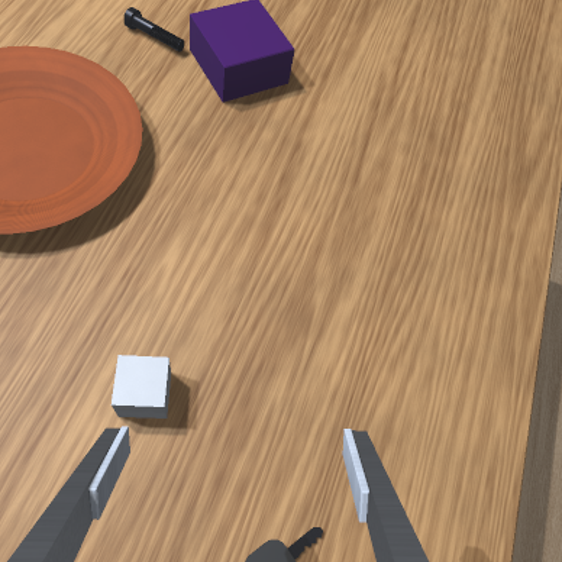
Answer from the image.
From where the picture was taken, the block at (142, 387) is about 27.1 centimeters away.
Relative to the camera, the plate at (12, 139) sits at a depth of 36.0 centimeters.
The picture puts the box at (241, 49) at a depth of 39.0 centimeters.
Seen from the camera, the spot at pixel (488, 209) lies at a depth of 39.8 centimeters.
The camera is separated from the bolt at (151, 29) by 42.0 centimeters.
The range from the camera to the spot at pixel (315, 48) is 45.3 centimeters.
